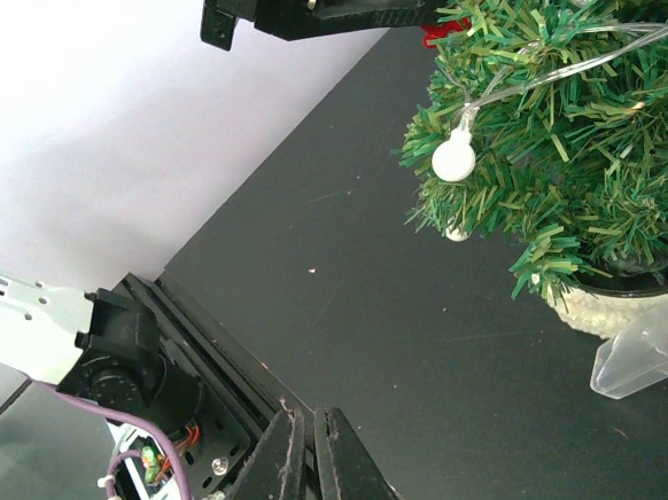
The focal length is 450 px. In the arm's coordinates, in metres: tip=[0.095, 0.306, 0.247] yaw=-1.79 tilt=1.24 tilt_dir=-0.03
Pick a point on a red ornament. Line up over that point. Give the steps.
Red ornament: at (429, 29)
Spot straight below the gripper: below the picture
Error right in the picture ≈ 0.059 m
Error up in the picture ≈ 0.196 m
Picture right, in the arm's axes = (cos(yaw), sin(yaw)) = (cos(-1.79), sin(-1.79)) = (-0.217, -0.976)
Picture up, in the arm's axes = (-sin(yaw), cos(yaw)) = (0.976, -0.217)
Move = error right · picture right + error up · picture up = 0.059 · (-0.217, -0.976) + 0.196 · (0.976, -0.217) = (0.178, -0.100) m
Target = tip + move = (0.095, 0.306) + (0.178, -0.100) = (0.273, 0.206) m
Distance to move = √(0.178² + (-0.100)²) = 0.204 m
Lined up to begin with (within 0.02 m)? 0.204 ≥ 0.02, so no
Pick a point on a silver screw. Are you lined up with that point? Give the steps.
Silver screw: at (220, 465)
Spot straight below the gripper: below the picture
Error right in the picture ≈ -0.213 m
Error up in the picture ≈ 0.100 m
Picture right, in the arm's axes = (cos(yaw), sin(yaw)) = (cos(-1.79), sin(-1.79)) = (-0.217, -0.976)
Picture up, in the arm's axes = (-sin(yaw), cos(yaw)) = (0.976, -0.217)
Move = error right · picture right + error up · picture up = -0.213 · (-0.217, -0.976) + 0.100 · (0.976, -0.217) = (0.144, 0.186) m
Target = tip + move = (0.095, 0.306) + (0.144, 0.186) = (0.239, 0.492) m
Distance to move = √(0.144² + 0.186²) = 0.235 m
Lined up (within 0.02 m)? 0.235 ≥ 0.02, so no
